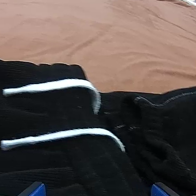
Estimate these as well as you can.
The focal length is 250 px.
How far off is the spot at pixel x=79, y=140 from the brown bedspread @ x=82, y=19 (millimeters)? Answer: It's about 562 mm.
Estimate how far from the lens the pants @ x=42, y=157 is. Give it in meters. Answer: Approximately 0.206 m.
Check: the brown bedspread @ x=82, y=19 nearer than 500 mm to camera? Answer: No.
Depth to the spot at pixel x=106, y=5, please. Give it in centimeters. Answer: Its depth is about 93.2 cm.
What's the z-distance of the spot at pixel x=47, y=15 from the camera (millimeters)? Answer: Looks like 683 mm.
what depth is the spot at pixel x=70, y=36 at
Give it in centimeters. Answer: Estimated at 58.6 cm.
